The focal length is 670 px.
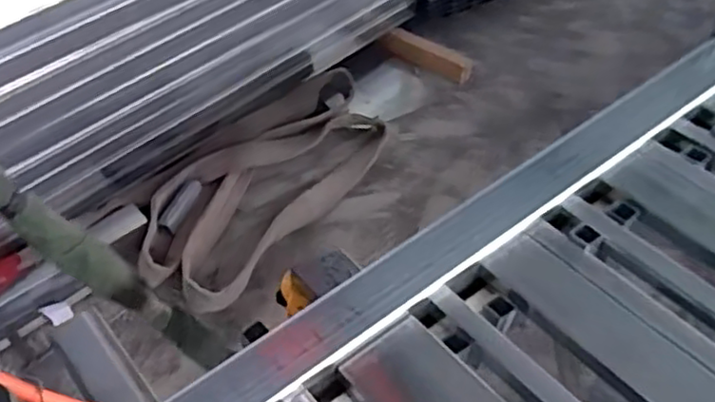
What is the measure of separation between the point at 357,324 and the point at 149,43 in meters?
1.345

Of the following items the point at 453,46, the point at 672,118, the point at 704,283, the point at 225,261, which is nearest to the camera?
the point at 704,283

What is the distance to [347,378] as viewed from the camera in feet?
1.738

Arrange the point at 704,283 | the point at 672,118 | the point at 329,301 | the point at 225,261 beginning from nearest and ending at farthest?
the point at 329,301, the point at 704,283, the point at 672,118, the point at 225,261

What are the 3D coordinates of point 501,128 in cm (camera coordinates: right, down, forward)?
(39.5, -20.3, 201.9)

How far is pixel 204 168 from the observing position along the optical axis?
70.64 inches

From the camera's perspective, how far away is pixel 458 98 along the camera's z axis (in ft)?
7.193

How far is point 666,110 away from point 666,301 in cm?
22.7

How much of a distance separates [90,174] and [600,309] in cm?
139.9

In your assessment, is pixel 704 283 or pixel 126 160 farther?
pixel 126 160

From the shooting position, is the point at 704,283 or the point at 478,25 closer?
the point at 704,283

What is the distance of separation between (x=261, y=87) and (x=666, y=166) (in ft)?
4.718

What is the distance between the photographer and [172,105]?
70.31 inches

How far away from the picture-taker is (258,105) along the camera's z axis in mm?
2005

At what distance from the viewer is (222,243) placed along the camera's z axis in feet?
5.767

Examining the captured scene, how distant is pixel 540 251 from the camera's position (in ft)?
2.073

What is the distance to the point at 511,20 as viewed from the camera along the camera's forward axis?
100.85 inches

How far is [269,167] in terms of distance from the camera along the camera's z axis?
6.151 ft

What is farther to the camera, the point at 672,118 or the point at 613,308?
the point at 672,118

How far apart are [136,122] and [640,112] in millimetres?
1318

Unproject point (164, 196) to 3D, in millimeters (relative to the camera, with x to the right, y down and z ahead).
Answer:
(-514, -14, 1737)

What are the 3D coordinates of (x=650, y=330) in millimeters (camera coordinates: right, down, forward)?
(229, 104, 579)

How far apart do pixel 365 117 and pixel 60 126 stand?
881mm
